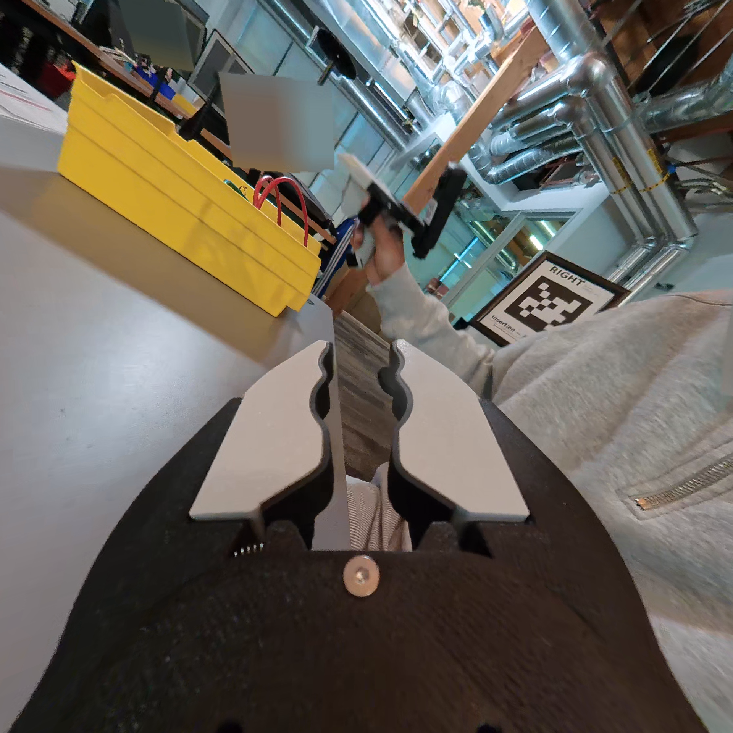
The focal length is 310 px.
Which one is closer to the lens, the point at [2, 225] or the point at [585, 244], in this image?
point at [2, 225]
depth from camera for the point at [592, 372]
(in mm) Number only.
325
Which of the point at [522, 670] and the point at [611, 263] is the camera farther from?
point at [611, 263]
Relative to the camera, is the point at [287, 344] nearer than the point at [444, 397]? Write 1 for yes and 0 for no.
0
